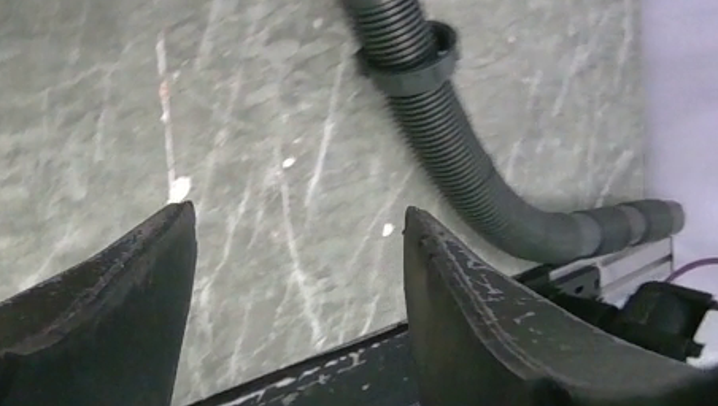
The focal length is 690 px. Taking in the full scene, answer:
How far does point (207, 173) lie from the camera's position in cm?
40.4

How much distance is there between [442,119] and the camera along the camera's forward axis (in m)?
0.479

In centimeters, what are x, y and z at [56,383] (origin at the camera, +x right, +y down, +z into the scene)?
(-3.1, 1.8, 6.9)

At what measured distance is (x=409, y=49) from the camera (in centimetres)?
44.5

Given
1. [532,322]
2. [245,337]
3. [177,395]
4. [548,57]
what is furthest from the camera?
[548,57]

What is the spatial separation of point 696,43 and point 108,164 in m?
0.695

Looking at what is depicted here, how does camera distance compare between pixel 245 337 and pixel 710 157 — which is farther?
pixel 710 157

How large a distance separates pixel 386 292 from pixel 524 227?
0.431ft

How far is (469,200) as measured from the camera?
529mm

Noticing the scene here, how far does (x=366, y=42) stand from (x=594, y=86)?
0.354m

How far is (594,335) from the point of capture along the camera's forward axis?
3.37 inches

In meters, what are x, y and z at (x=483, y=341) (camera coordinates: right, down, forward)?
(0.014, 0.016, 0.080)

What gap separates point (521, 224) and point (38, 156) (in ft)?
1.221

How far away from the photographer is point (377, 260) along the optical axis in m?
0.513

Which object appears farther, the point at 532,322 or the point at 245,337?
the point at 245,337

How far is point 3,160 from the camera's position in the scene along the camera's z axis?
324mm

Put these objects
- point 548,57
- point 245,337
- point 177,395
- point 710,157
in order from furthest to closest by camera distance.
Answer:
1. point 710,157
2. point 548,57
3. point 245,337
4. point 177,395

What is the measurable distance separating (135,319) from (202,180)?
0.313 meters

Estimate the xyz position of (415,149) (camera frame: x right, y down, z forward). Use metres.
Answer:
(0.042, -0.040, 0.517)

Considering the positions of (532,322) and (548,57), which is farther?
(548,57)

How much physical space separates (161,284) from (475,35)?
49.9 centimetres

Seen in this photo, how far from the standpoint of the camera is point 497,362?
0.072 m

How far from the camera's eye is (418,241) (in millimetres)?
123
